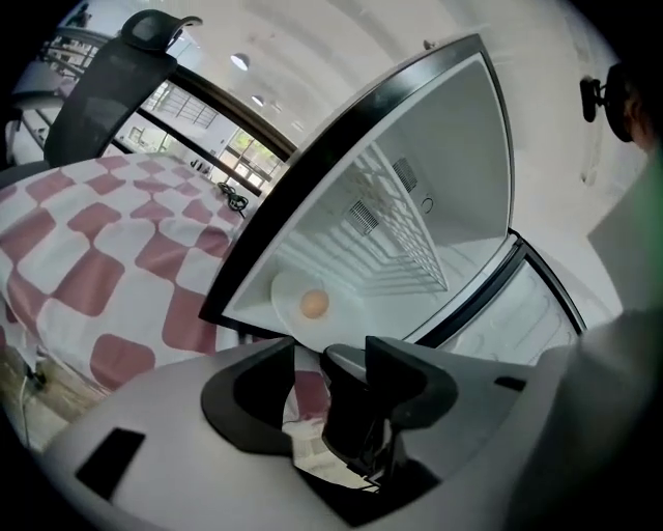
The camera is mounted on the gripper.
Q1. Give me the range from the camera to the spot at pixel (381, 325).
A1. About 403 millimetres.

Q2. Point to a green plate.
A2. Not in this picture.

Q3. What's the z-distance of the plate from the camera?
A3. About 229 millimetres.

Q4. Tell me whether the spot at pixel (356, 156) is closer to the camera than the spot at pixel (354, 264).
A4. Yes.

